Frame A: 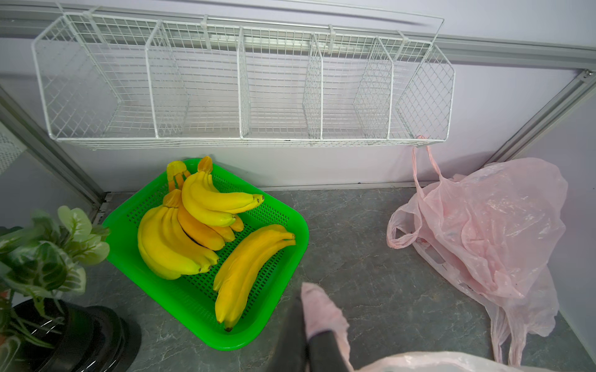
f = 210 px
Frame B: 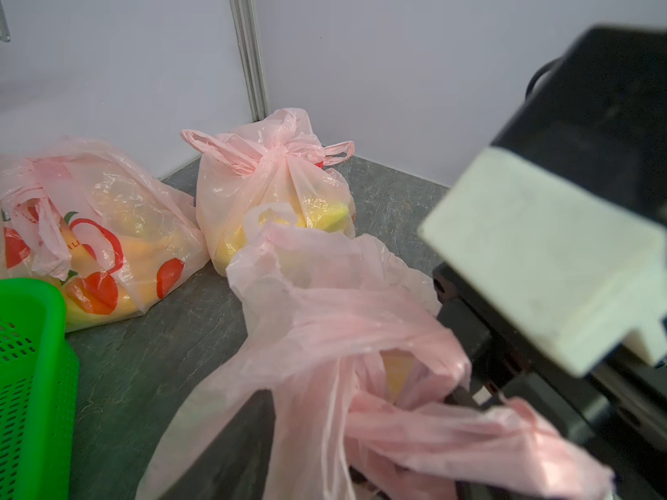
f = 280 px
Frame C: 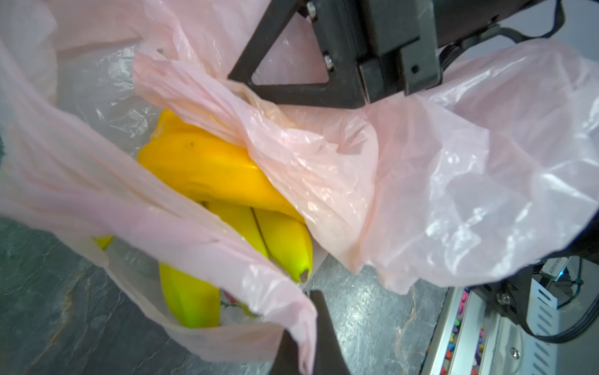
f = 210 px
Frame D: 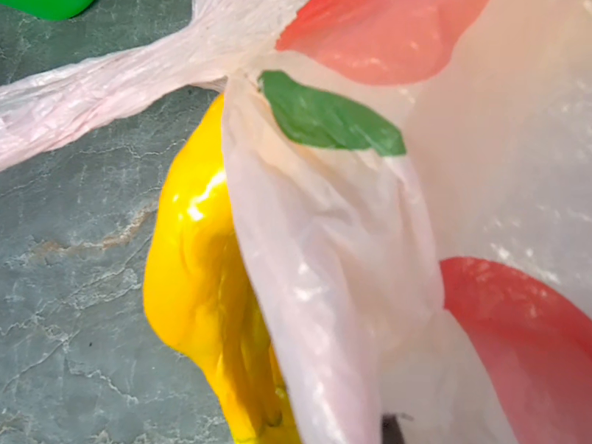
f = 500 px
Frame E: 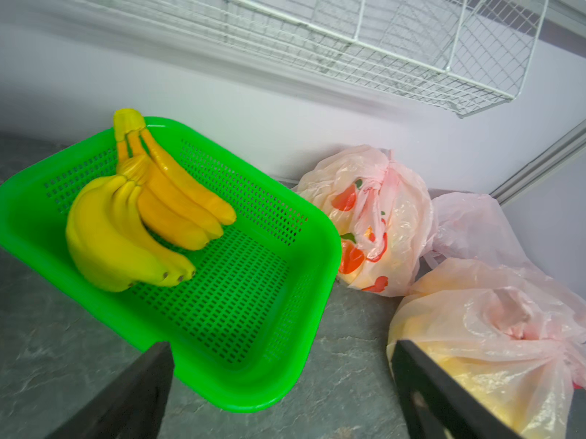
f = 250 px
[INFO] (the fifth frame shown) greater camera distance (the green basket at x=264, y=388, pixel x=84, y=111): pixel x=84, y=111
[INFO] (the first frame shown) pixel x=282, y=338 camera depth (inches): 2.6
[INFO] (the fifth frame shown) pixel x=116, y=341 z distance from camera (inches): 11.3
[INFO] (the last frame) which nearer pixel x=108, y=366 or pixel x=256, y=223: pixel x=108, y=366
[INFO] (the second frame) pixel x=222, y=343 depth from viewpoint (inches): 14.3
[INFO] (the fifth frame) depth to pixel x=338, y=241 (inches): 14.3
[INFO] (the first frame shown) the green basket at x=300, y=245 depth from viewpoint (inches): 17.1
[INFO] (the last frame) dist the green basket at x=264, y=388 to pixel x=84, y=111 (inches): 19.6
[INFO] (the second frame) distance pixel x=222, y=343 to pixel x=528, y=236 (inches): 14.8
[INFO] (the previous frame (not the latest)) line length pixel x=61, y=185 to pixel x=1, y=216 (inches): 1.9
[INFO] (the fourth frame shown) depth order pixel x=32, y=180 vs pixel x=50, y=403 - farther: pixel x=32, y=180
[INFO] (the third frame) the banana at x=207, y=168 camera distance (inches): 3.3
